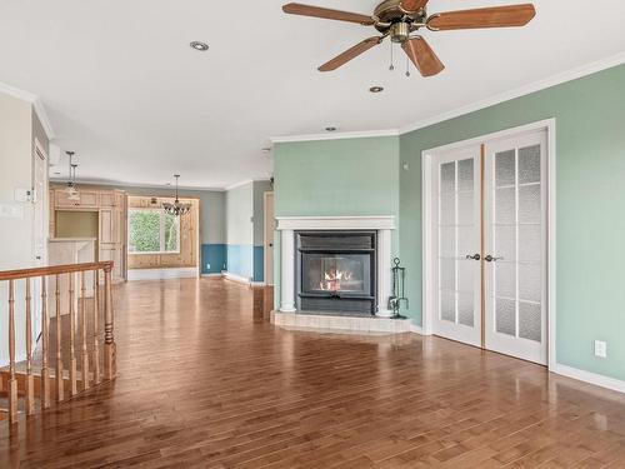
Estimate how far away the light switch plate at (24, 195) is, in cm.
391.8
